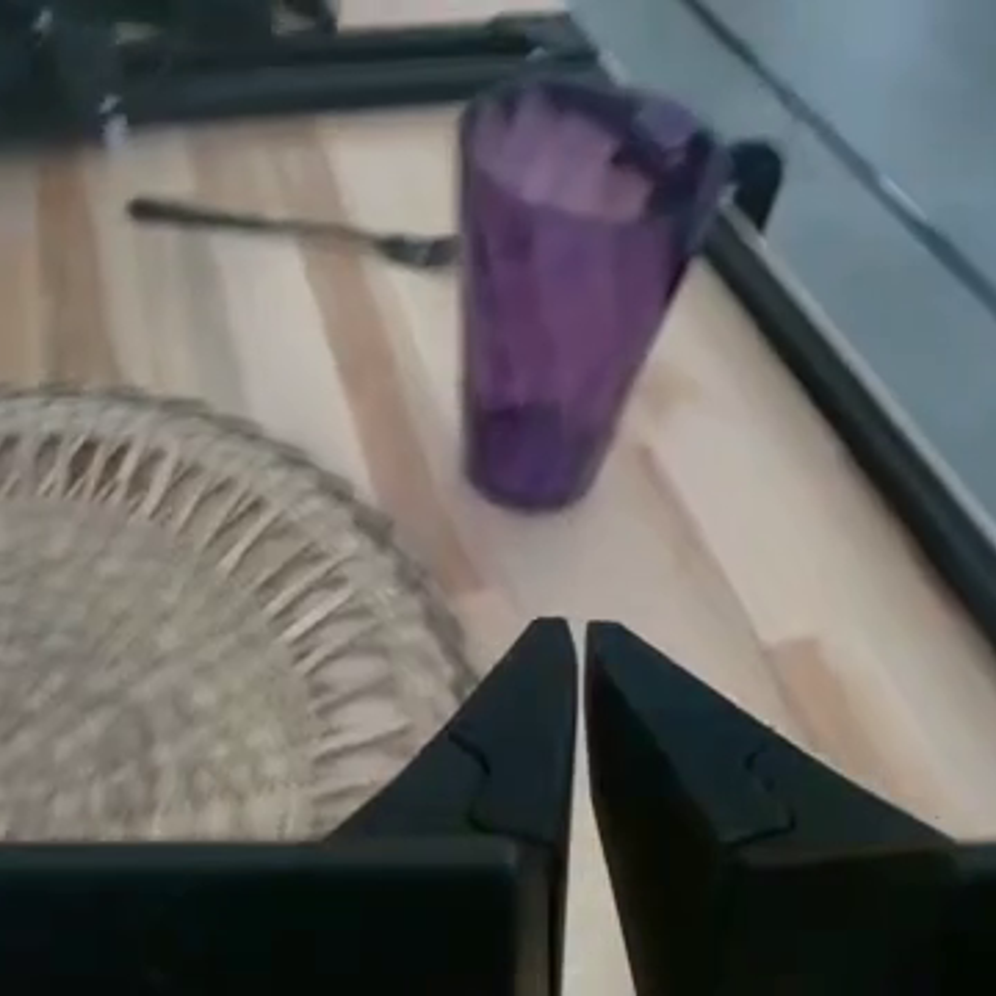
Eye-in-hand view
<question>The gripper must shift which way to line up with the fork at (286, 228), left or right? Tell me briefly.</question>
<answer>Relative to the end effector, the fork at (286, 228) falls on the left.</answer>
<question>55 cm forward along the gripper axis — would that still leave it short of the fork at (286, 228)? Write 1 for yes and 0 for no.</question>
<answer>0</answer>
